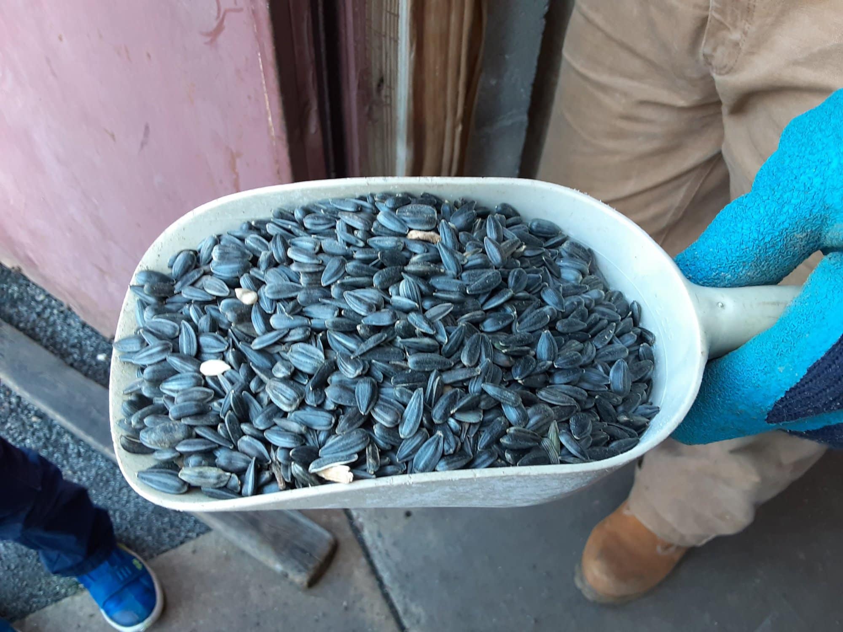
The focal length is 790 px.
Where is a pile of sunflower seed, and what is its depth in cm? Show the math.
Position in the image: (380, 349)
Edges: (127, 361), (650, 332)
Span in the image = √((650 − 127)² + (361 − 332)²) = 524 px
Actual span ≈ 14.8 cm
Depth = focal length × actual span / span in the image = 790 × 14.8 / 524 = 22.3 cm
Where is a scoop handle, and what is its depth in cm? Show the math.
Position in the image: (738, 312)
Edges: (701, 324), (801, 290)
Span in the image = √((801 − 701)² + (324 − 290)²) = 106 px
Actual span ≈ 2.8 cm
Depth = focal length × actual span / span in the image = 790 × 2.8 / 106 = 20.9 cm
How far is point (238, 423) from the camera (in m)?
0.218
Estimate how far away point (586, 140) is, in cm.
31.5
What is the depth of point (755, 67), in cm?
23.9
